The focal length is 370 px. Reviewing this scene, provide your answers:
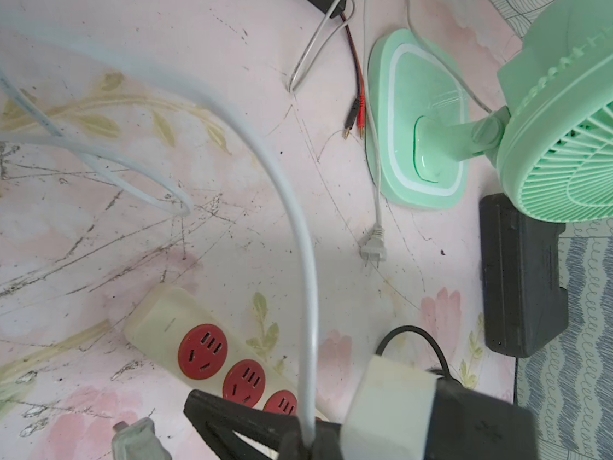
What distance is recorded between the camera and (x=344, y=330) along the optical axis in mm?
394

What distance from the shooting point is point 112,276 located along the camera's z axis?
0.26m

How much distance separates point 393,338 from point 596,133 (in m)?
0.28

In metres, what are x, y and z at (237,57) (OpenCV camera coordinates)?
(-0.060, -0.138, 0.321)

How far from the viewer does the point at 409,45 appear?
0.44 meters

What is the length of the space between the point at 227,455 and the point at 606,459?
0.73 m

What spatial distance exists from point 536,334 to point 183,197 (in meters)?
0.55

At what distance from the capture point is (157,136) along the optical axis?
278mm

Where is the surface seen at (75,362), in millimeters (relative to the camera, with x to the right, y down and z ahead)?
(-152, 82, 240)

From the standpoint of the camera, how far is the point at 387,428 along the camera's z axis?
0.09 metres

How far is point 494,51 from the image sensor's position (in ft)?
2.05

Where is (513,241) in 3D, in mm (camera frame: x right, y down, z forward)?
(305, 17, 540)

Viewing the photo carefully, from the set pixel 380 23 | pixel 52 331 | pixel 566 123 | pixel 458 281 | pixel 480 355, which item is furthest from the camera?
pixel 480 355

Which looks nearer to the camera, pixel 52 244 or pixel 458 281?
pixel 52 244

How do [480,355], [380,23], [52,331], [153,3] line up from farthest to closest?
1. [480,355]
2. [380,23]
3. [153,3]
4. [52,331]

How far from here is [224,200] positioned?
1.017 ft

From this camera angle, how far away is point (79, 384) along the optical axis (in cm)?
24.1

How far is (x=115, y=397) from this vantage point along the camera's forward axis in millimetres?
254

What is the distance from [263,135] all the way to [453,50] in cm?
36.2

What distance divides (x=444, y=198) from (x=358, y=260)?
15.9 centimetres

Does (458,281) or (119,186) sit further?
(458,281)

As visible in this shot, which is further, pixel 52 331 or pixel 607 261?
pixel 607 261

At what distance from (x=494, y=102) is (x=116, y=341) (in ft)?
2.10
